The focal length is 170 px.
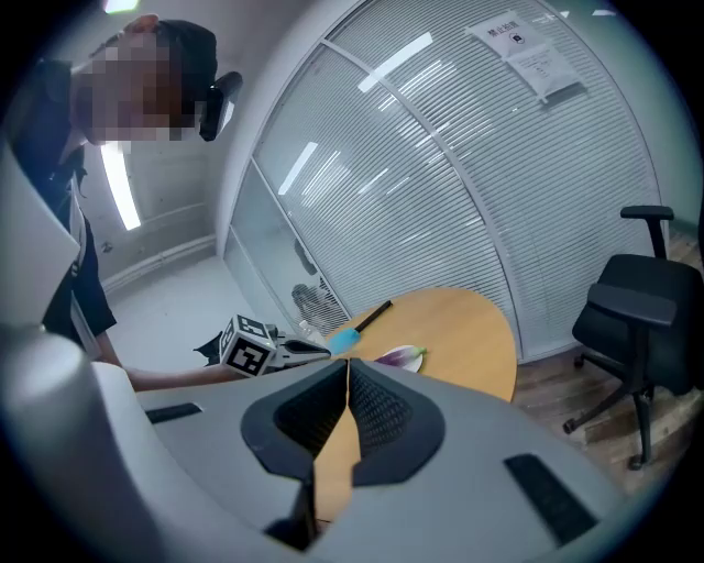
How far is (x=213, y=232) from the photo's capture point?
89.93 inches

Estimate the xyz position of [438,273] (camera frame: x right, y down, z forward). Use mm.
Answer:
(459, -43, 830)

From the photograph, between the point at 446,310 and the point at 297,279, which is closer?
the point at 446,310

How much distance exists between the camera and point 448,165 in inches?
23.26

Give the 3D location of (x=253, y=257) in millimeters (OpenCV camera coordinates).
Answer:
(-1209, -288, 1863)

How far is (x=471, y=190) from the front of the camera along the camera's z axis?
0.581 m

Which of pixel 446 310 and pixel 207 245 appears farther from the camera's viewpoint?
pixel 207 245

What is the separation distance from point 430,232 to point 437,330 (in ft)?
1.631

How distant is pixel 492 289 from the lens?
27.42 inches

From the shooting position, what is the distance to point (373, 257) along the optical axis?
100.5 cm

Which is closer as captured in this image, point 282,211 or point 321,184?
point 321,184

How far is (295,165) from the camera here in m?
1.004

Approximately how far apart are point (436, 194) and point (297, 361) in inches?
33.01

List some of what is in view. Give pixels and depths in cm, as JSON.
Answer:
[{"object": "eggplant", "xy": [397, 355], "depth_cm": 44.9}]

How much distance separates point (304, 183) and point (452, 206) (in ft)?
3.077

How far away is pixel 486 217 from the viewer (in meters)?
0.589

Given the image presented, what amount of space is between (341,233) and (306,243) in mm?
353

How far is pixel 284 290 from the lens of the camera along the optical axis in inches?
69.91
